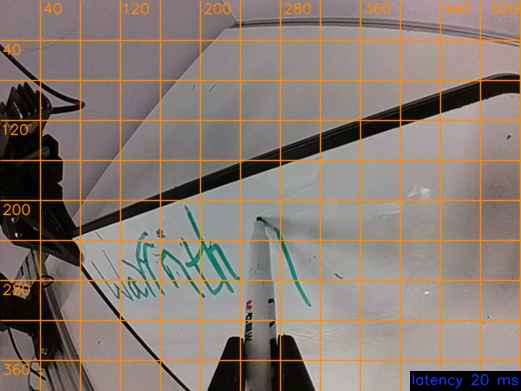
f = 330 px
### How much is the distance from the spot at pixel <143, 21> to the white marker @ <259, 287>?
70.9 centimetres.

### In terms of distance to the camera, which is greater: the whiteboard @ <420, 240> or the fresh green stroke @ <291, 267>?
The fresh green stroke.

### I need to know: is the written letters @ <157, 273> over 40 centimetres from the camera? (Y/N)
N.

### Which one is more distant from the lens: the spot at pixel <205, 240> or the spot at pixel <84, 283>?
The spot at pixel <84, 283>.

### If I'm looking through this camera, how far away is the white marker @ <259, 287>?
10.5 centimetres.

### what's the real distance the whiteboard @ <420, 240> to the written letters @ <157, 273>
14.8 centimetres.

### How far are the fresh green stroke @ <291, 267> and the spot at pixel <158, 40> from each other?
68.9 centimetres.

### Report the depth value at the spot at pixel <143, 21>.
61.7 centimetres.

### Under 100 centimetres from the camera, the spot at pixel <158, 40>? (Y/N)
Y.

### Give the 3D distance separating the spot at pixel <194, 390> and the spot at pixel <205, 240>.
20.0 centimetres.

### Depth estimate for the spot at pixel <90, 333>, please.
42.9 centimetres.

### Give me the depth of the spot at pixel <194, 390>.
26.6 centimetres.

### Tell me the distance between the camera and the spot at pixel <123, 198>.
56.4 centimetres.

